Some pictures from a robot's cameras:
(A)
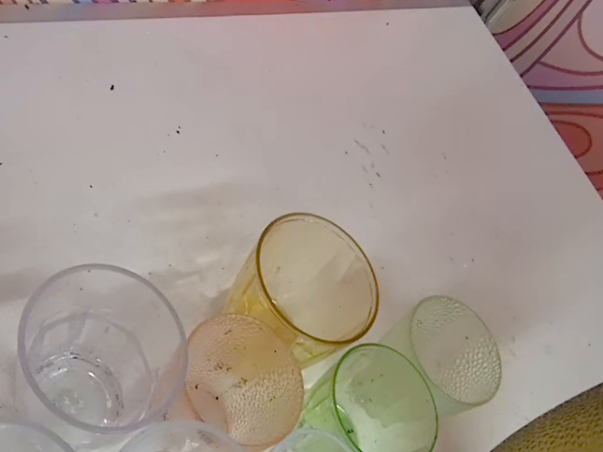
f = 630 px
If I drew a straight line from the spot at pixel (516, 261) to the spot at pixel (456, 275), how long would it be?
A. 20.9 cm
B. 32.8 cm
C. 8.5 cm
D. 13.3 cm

C

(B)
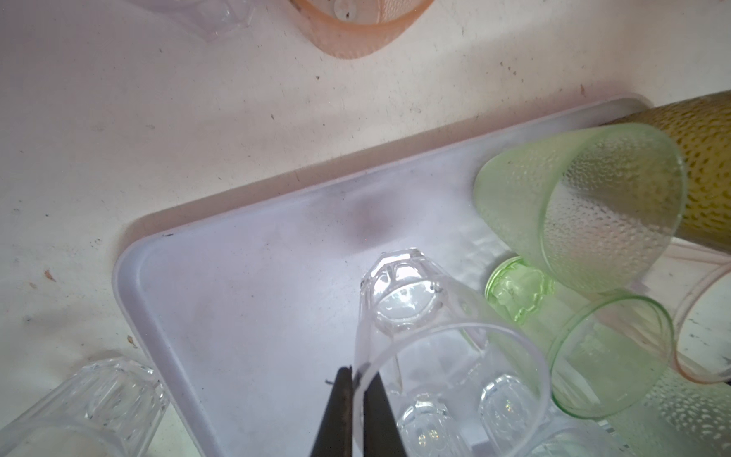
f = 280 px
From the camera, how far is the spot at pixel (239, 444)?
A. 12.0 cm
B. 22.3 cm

B

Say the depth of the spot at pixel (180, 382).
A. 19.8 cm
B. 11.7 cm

A

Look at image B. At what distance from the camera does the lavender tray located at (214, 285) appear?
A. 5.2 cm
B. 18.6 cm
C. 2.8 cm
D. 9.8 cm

B

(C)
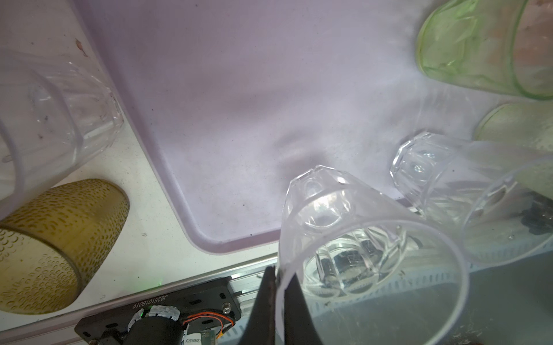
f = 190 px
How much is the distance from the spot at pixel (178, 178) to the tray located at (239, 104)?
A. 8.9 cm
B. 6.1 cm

A

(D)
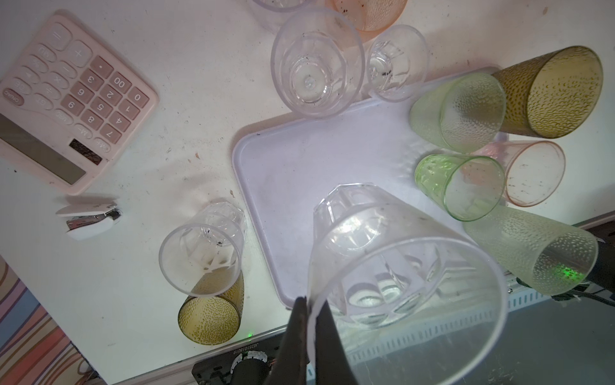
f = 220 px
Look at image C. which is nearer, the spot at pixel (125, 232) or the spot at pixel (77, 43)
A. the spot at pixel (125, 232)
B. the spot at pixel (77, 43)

B

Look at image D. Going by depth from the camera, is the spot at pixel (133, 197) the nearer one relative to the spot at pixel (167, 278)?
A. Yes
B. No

B

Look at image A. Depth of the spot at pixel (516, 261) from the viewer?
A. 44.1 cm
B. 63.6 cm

B

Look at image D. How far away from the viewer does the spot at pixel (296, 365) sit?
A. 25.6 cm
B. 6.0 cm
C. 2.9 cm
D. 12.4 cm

B

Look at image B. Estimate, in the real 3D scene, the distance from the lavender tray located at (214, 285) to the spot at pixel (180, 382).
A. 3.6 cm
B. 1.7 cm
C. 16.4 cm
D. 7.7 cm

D

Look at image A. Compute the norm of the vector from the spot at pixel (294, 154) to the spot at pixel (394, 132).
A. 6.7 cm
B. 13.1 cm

B

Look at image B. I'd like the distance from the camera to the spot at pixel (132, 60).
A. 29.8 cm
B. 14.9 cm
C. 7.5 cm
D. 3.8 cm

B

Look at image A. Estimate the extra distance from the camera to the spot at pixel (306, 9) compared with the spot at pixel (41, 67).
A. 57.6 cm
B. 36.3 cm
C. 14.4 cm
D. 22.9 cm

D

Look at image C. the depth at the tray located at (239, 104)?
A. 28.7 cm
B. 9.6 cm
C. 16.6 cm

C

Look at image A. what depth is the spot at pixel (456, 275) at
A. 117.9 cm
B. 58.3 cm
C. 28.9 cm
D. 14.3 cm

B

